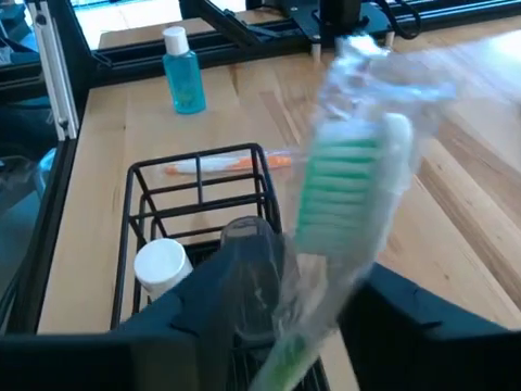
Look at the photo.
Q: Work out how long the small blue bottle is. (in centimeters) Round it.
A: 9
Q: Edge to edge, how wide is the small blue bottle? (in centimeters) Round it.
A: 4
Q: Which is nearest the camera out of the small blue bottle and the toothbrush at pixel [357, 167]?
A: toothbrush
